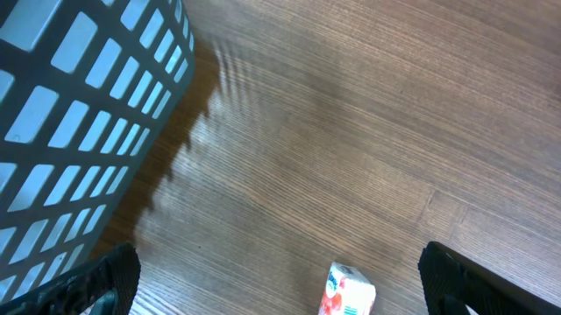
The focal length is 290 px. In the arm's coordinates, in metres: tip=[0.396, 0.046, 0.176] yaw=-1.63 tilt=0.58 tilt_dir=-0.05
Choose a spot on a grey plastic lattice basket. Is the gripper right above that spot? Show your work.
Grey plastic lattice basket: pixel (98, 59)
Spot straight below the gripper: (281, 216)
Offset right in the image: about -0.092 m
Offset up in the image: about 0.088 m
Image right, in the arm's axes = (cos(yaw), sin(yaw)) = (cos(-1.63), sin(-1.63)) = (-0.059, -0.998)
Image up, in the arm's axes = (-sin(yaw), cos(yaw)) = (0.998, -0.059)
Move = offset right * image right + offset up * image up = -0.092 * (-0.059, -0.998) + 0.088 * (0.998, -0.059) = (0.093, 0.087) m
Target = tip + move = (0.396, 0.046) + (0.093, 0.087) = (0.489, 0.133) m
Length of the move = sqrt(0.093^2 + 0.087^2) = 0.127 m
Lined up (within 0.02 m)? 0.127 >= 0.02, so no
